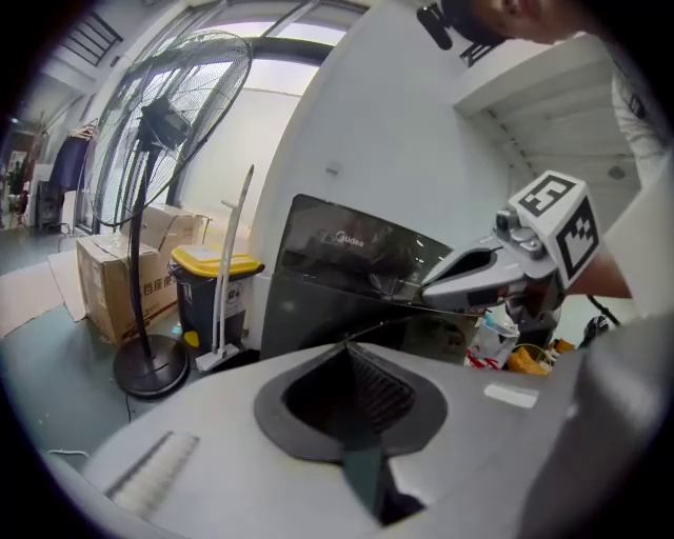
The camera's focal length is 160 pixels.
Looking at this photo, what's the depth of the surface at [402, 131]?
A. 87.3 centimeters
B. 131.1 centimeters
A. 87.3 centimeters
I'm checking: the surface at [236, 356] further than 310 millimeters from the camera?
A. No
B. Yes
B. Yes
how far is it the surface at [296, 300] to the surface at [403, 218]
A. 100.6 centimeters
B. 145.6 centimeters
A. 100.6 centimeters
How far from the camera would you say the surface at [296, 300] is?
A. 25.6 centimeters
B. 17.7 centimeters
A. 25.6 centimeters
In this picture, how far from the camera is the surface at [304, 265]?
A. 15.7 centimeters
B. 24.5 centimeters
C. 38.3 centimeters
B. 24.5 centimeters
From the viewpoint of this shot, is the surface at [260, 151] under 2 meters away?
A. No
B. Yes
B. Yes
